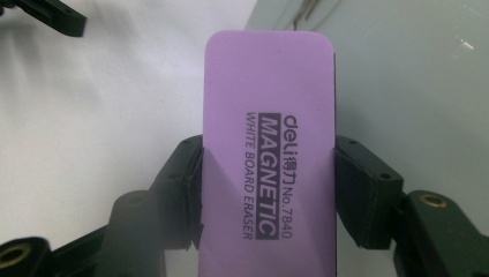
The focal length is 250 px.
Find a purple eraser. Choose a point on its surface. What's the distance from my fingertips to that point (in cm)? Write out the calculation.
Where the fingertips would meet: at (263, 152), depth ≈ 11.2 cm
Purple eraser: at (269, 212), depth ≈ 7.9 cm
Forward = object depth - fingertip depth = 7.9 - 11.2 = -3.3 cm
Right of the fingertips ≈ -0.1 cm
Down from the fingertips ≈ 1.7 cm
Straight-line distance = √(forward² + right² + down²) = √((-3.3)² + (-0.1)² + 1.7²) = 3.7 cm
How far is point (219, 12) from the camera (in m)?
0.312
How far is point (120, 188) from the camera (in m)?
0.187
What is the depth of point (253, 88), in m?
0.083
